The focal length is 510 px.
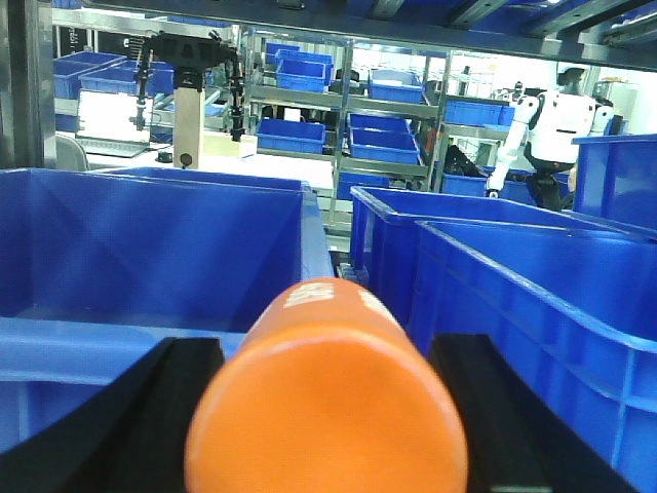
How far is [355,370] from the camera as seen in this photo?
85 millimetres

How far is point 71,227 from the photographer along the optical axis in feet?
1.94

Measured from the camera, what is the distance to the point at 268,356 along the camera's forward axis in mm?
86

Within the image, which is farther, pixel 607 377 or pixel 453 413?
pixel 607 377

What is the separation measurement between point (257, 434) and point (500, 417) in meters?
0.04

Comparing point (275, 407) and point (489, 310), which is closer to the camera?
point (275, 407)

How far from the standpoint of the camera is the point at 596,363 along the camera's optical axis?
0.25m

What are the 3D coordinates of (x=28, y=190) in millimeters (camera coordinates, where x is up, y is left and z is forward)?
(39, 329, 577)

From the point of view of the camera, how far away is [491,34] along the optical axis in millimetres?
941

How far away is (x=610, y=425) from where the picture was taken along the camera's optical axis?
0.24 m

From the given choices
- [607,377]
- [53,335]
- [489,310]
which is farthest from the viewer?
[489,310]

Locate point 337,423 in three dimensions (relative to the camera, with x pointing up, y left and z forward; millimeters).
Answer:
(-33, -3, 84)

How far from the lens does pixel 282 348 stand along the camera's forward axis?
3.39 inches

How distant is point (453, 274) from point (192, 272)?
0.31 meters

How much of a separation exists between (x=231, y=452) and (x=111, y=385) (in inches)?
1.13

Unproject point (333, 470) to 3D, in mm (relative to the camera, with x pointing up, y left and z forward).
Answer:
(-40, -2, 82)

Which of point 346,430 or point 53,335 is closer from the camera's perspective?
point 346,430

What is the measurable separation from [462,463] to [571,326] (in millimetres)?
223

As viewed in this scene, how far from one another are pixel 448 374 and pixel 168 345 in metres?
0.06

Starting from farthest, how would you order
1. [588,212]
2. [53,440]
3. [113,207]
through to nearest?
[588,212]
[113,207]
[53,440]

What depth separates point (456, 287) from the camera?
0.46 meters

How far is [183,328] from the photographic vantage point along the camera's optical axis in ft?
2.02

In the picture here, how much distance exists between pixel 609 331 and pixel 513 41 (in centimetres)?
83.2
